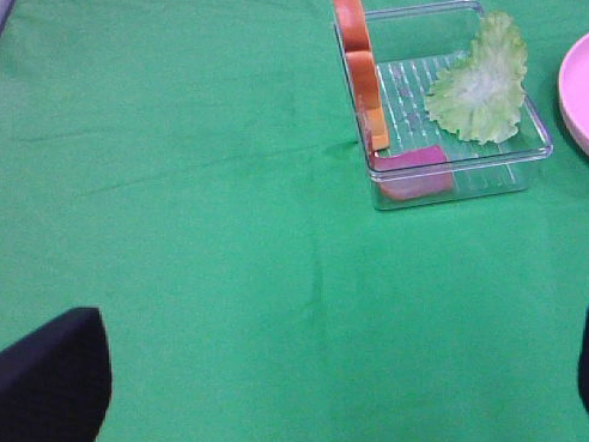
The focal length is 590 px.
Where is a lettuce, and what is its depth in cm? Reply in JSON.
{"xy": [474, 98], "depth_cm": 50.2}
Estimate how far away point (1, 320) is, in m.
0.40
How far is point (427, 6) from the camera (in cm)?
53.1
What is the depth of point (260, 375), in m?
0.37
